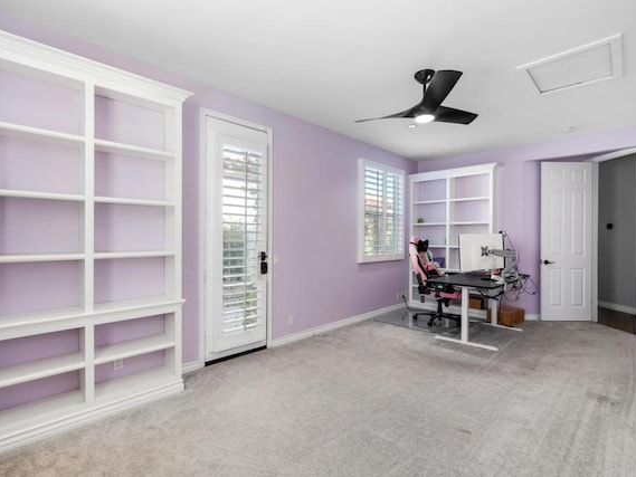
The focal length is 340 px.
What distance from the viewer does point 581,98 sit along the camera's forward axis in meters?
3.58

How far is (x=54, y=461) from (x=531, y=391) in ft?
11.1

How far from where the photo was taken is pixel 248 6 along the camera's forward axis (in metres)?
2.13

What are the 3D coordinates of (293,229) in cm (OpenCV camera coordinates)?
(-30, -11, 412)

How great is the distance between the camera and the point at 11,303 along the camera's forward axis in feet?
7.19

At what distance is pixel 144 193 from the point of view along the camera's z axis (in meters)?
2.83

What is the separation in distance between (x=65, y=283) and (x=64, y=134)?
1.05 metres

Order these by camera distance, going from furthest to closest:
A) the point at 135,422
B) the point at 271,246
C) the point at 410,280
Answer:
the point at 410,280, the point at 271,246, the point at 135,422

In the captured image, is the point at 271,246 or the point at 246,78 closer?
the point at 246,78

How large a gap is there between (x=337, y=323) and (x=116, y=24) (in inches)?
155

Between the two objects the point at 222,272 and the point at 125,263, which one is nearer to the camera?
the point at 125,263

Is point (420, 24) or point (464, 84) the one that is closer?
point (420, 24)

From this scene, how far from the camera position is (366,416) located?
2.46 m

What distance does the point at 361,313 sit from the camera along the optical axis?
5.19m

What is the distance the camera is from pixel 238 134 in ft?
11.5

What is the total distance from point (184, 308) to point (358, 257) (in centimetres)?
274

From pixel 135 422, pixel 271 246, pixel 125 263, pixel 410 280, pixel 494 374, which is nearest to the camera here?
pixel 135 422

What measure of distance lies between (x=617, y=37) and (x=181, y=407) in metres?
4.04

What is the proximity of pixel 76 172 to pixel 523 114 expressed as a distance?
451cm

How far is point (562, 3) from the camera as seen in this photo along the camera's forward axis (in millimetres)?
2132

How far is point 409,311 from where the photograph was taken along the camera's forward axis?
578cm

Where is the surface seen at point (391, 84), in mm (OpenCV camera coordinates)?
(681, -1437, 3244)

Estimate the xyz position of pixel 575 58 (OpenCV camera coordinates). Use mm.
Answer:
(2001, -1406, 2790)
